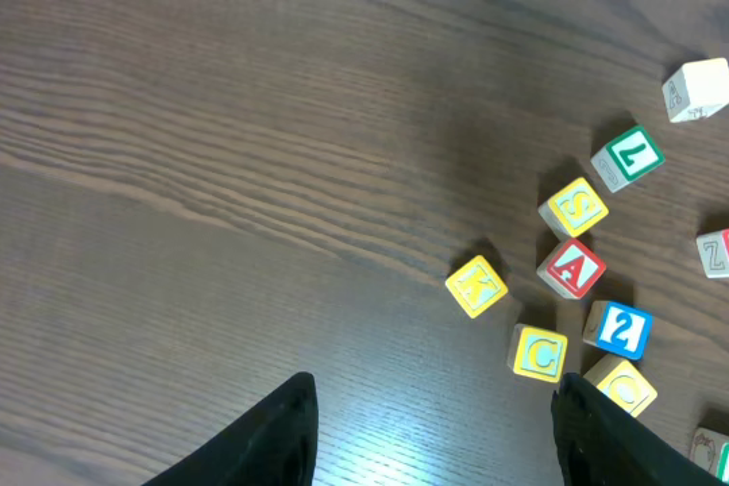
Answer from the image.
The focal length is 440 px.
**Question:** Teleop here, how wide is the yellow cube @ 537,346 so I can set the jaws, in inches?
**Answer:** 1.3 in.

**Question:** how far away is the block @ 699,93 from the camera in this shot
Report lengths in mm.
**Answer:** 290 mm.

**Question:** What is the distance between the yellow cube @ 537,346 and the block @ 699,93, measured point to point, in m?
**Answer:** 0.200 m.

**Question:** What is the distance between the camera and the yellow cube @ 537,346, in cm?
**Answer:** 27.5 cm.

